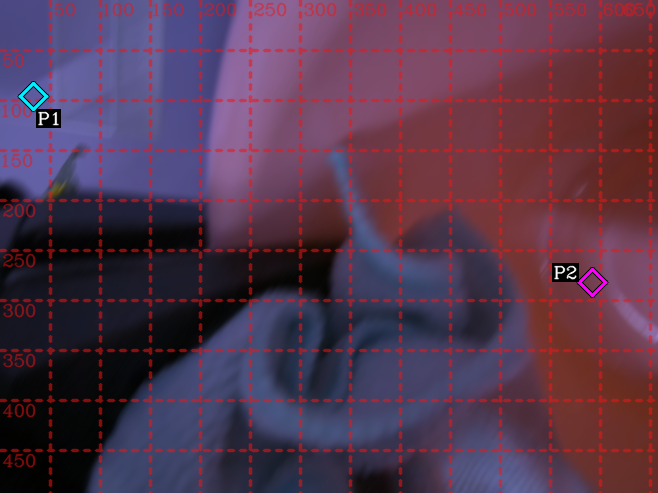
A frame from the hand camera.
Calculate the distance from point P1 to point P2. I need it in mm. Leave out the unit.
604
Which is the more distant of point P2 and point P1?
point P1
